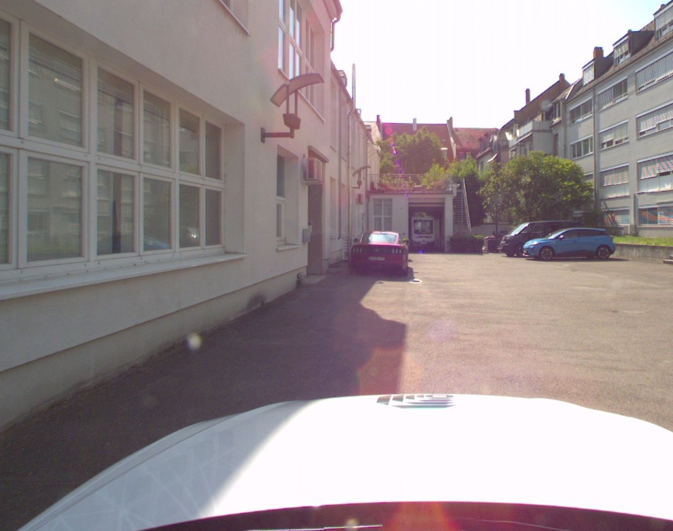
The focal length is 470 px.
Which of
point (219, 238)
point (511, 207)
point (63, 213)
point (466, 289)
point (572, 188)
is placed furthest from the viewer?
point (511, 207)

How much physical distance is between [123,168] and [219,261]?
1980 mm

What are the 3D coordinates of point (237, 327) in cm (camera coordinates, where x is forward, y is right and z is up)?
(739, -138, -86)

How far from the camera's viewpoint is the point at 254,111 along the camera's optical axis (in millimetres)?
8382

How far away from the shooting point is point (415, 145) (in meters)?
59.5

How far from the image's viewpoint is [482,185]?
40.8 meters

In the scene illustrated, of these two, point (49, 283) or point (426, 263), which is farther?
point (426, 263)

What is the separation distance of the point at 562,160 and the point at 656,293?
31.3 metres

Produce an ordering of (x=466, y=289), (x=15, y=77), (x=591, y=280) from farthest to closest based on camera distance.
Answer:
(x=591, y=280)
(x=466, y=289)
(x=15, y=77)

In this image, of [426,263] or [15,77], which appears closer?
[15,77]

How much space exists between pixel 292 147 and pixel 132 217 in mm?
5701

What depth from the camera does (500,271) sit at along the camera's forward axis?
1595 cm

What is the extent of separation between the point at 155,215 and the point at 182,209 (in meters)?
0.74

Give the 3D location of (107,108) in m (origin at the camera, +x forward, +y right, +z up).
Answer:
(5.45, -2.44, 1.72)

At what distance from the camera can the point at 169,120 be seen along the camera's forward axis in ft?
22.4

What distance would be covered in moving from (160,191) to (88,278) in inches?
89.4

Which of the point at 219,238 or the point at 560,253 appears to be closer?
the point at 219,238

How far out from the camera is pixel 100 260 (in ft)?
17.0

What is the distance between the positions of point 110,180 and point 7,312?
2331mm

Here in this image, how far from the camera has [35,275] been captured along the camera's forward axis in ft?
14.4

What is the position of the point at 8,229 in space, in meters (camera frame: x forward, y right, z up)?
(4.14, -2.51, 0.31)

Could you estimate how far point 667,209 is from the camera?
84.8 feet

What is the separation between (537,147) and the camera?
1662 inches
